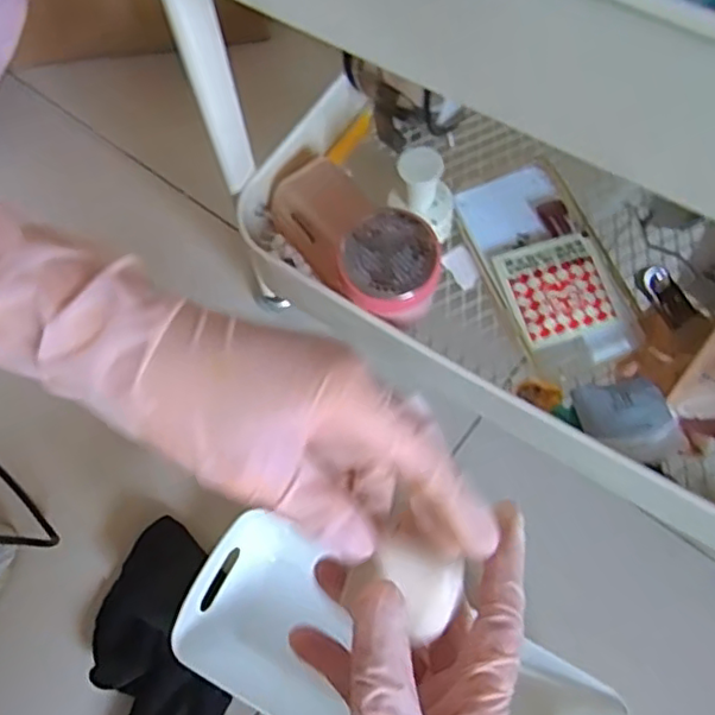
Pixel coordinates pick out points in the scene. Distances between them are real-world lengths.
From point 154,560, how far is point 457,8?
431 millimetres

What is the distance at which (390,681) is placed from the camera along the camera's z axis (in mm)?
239

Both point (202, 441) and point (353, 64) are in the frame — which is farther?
point (353, 64)

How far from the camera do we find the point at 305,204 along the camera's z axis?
0.431m

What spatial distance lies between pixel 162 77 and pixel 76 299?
581 millimetres

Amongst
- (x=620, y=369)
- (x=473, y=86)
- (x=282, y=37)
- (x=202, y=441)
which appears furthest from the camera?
(x=282, y=37)

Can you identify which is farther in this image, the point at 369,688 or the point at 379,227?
the point at 379,227

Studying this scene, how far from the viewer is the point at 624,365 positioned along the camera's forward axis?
1.352 feet

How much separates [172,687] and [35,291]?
0.338m

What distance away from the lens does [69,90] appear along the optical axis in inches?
28.71

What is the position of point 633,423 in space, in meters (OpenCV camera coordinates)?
(0.151, 0.036, 0.385)

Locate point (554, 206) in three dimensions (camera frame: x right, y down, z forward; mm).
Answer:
(126, -97, 450)

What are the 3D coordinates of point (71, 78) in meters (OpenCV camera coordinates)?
(-0.292, -0.285, 0.721)

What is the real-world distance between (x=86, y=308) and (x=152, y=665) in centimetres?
33.0

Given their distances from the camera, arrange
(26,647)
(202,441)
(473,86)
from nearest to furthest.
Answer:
1. (473,86)
2. (202,441)
3. (26,647)

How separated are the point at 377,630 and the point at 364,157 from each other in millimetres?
332

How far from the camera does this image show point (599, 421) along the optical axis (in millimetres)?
389

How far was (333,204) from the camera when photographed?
43.7cm

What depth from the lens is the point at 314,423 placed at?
0.238m

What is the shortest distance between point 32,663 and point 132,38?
56.3 cm

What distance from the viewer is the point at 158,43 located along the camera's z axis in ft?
2.297

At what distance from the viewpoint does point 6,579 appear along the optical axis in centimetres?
50.0

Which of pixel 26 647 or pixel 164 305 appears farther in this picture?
pixel 26 647
